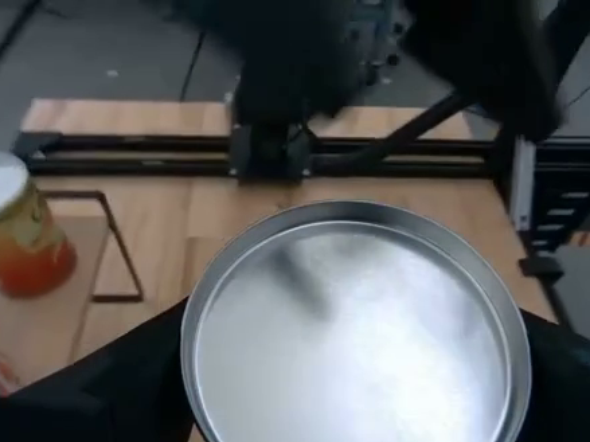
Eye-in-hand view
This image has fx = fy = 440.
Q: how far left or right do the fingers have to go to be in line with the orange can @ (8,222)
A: 8.7 in to the left
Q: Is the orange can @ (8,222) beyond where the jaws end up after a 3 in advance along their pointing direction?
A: yep
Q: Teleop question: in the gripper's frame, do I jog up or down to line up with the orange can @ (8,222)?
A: down
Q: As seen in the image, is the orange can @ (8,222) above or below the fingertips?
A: above
